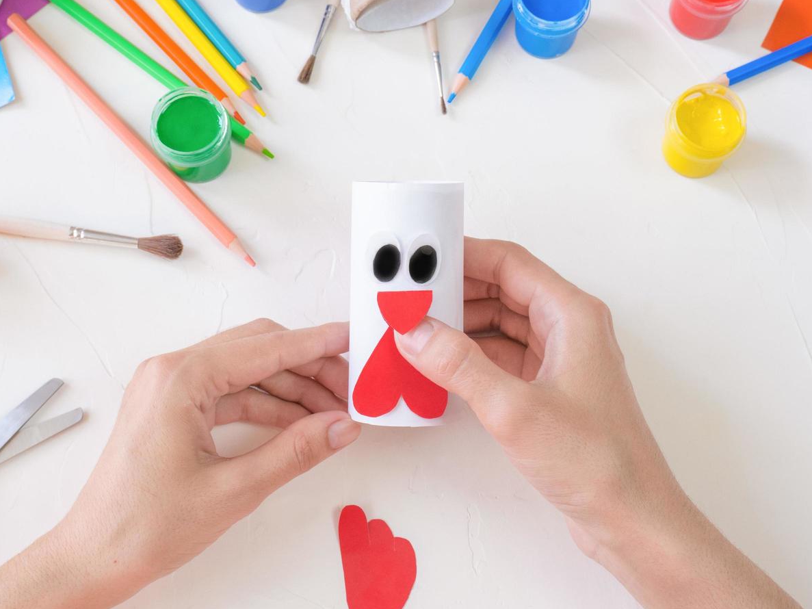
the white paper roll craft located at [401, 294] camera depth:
0.394 meters
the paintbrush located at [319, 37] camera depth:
0.510 meters
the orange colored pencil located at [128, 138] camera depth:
0.485 meters
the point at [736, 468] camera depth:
0.464 meters
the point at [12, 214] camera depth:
0.486 meters
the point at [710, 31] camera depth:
0.513 meters
